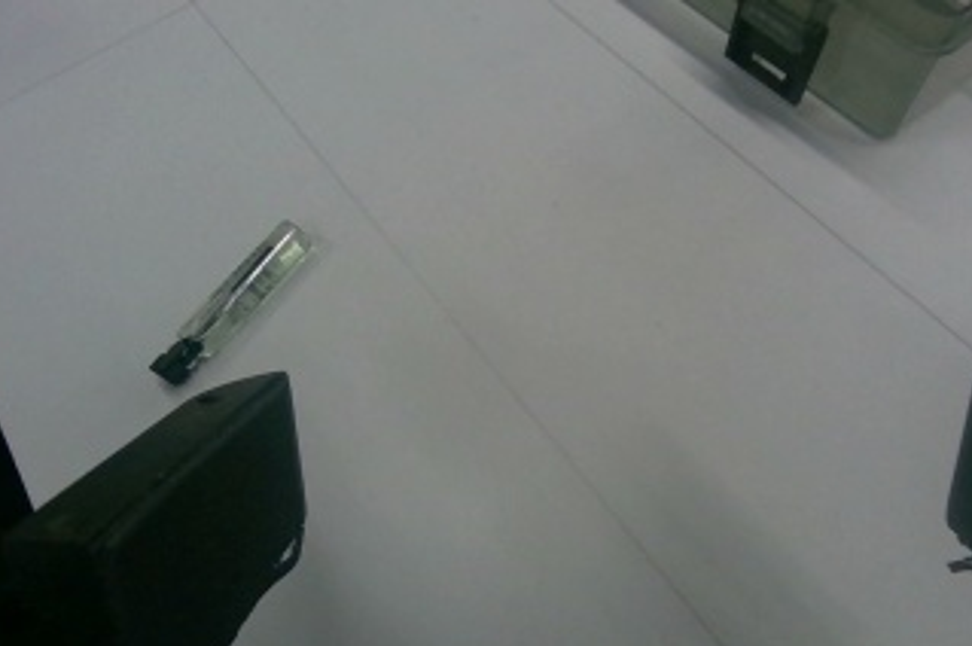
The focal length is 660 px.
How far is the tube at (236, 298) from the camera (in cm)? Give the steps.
Actual size ≈ 5.3 cm
Endpoints: (162, 377), (303, 229)
Size in the image = √((303 − 162)² + (377 − 229)²) = 204 px
Depth = focal length × actual size / size in the image = 660 × 5.3 / 204 = 17.1 cm
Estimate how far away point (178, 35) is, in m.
0.224
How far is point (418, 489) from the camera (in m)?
0.155
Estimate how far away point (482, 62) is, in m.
0.209
